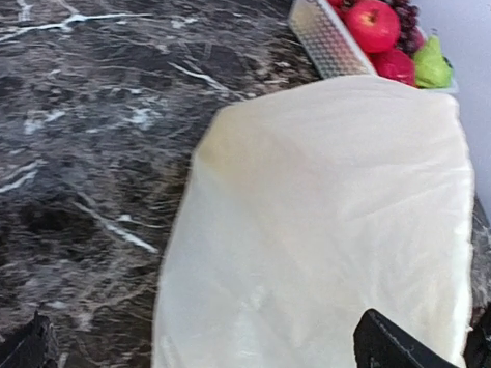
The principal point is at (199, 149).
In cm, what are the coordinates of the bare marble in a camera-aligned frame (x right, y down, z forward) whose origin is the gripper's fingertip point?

(-15.7, -9.7, 24.1)

